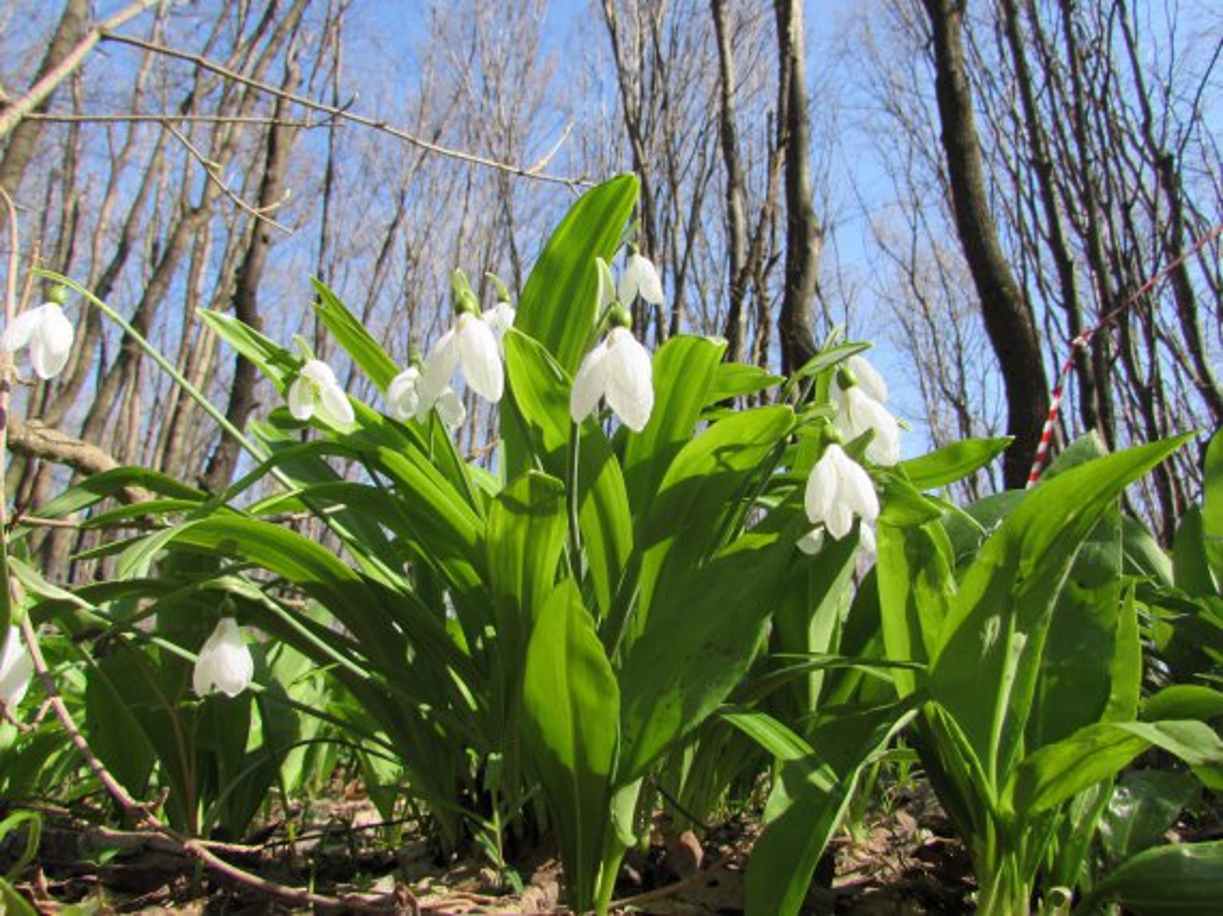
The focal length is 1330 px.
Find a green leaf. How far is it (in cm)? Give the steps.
Position in the image: (1022, 601)
Opposite edges: (962, 726), (1095, 460)
Span in the image = sqrt((1095 - 962)^2 + (726 - 460)^2) = 297 px
Physical span ≈ 7.9 cm
Depth = focal length * physical span / span in the image = 1330 * 7.9 / 297 = 35.4 cm
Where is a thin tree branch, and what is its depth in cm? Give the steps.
Position in the image: (346, 114)
Opposite edges: (101, 37), (586, 183)
Span in the image = sqrt((586 - 101)^2 + (183 - 37)^2) = 506 px
Physical span ≈ 21.2 cm
Depth = focal length * physical span / span in the image = 1330 * 21.2 / 506 = 55.7 cm
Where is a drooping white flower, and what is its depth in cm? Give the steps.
Position in the image: (867, 410)
Opposite edges: (846, 361), (891, 464)
Span in the image = sqrt((891 - 846)^2 + (464 - 361)^2) = 112 px
Physical span ≈ 3.4 cm
Depth = focal length * physical span / span in the image = 1330 * 3.4 / 112 = 40.4 cm
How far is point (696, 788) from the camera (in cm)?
42.1
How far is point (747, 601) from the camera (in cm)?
36.3
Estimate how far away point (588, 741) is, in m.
0.357
